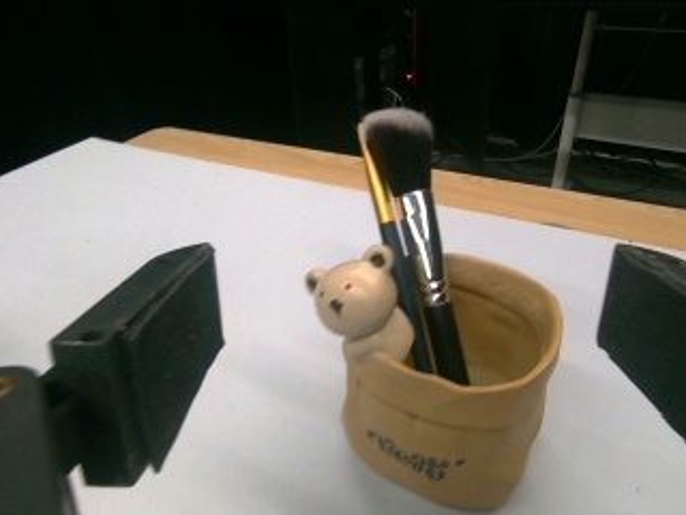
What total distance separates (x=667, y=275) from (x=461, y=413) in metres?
0.083

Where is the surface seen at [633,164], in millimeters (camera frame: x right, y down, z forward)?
(1138, -366, 1746)

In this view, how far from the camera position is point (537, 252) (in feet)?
1.022

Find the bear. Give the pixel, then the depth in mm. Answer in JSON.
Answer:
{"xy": [354, 301], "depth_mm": 146}

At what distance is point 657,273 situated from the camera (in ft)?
0.259

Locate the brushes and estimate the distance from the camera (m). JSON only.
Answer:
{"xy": [423, 258], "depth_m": 0.179}

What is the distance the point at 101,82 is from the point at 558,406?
1464mm

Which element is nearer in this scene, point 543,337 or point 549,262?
point 543,337

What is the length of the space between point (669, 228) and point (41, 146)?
1.347 metres

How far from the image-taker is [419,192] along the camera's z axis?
185 millimetres

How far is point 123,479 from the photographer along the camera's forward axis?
6.9 centimetres

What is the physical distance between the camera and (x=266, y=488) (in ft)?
0.669

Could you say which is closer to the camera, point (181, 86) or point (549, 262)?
point (549, 262)

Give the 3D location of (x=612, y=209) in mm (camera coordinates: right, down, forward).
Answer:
(226, -41, 376)

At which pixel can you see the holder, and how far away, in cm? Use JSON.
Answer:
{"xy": [455, 430], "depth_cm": 14.9}

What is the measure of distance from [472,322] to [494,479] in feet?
0.207

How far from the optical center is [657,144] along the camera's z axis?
53.18 inches

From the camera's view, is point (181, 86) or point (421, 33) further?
point (421, 33)

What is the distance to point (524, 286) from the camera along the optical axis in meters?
0.175

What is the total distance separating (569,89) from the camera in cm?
152.6
